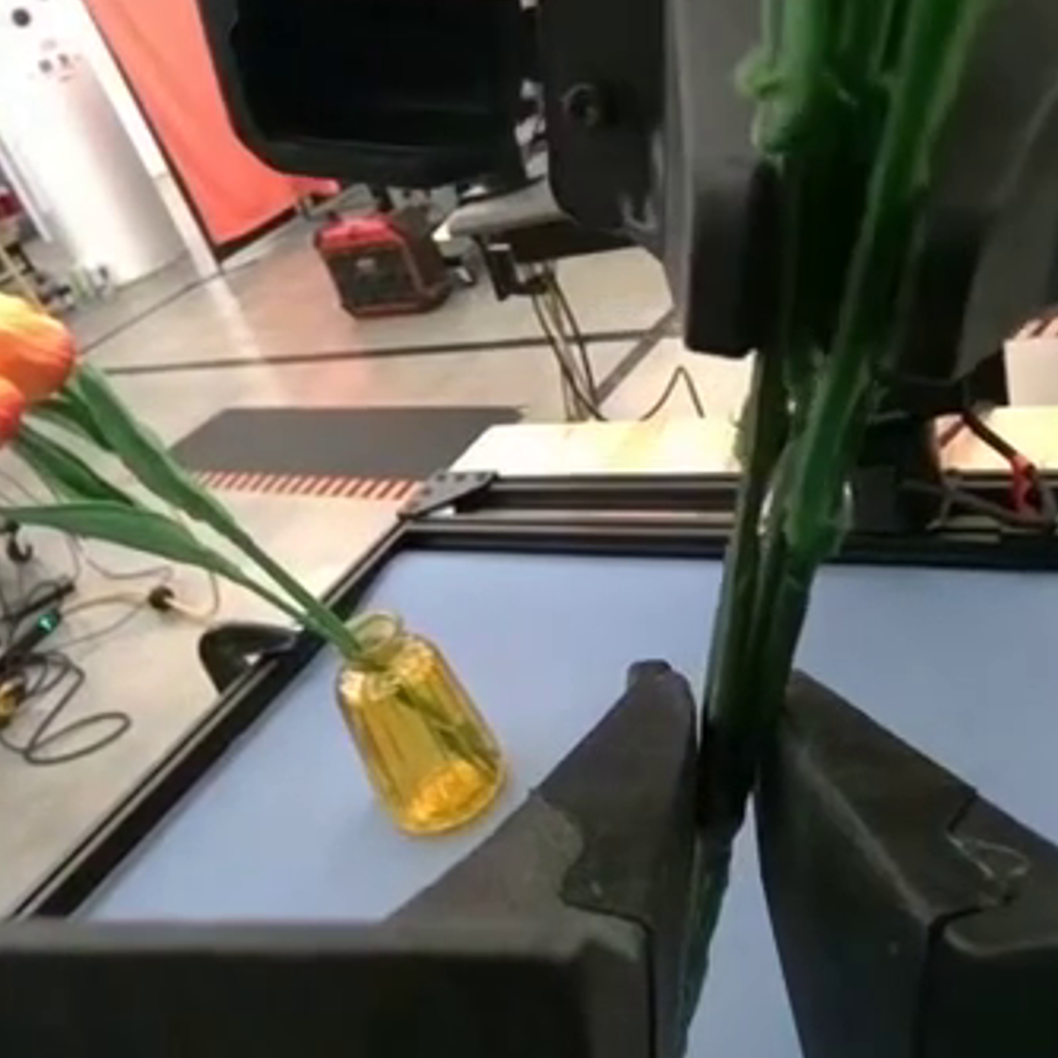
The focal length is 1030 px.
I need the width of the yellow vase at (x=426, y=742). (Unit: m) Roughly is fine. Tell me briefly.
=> Just about 0.06m.
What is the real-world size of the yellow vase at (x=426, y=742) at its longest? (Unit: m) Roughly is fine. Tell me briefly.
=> 0.12m.
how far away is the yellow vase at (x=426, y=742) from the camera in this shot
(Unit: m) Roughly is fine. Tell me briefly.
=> 0.50m or so.
